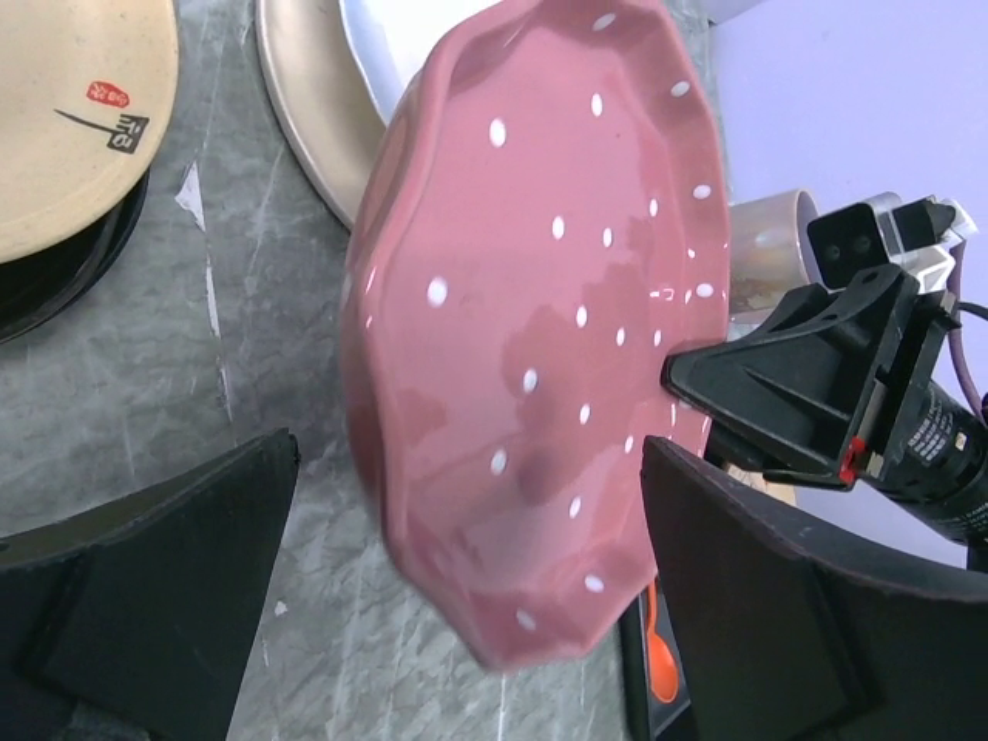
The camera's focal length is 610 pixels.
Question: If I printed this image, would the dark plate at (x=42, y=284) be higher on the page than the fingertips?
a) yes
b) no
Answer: a

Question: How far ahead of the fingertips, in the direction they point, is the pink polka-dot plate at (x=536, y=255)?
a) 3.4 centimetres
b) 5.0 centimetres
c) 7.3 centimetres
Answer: b

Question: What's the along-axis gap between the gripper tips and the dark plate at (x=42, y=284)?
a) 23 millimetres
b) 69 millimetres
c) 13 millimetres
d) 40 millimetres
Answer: d

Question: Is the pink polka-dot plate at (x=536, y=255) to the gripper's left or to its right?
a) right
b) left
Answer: a

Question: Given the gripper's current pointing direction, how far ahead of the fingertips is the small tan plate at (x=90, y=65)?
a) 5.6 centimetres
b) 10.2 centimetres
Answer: b

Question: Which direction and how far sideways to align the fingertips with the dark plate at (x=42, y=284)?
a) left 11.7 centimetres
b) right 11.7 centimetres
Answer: a

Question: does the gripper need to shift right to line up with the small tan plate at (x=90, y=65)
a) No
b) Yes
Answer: a

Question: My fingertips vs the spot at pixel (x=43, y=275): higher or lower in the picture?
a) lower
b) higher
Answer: a

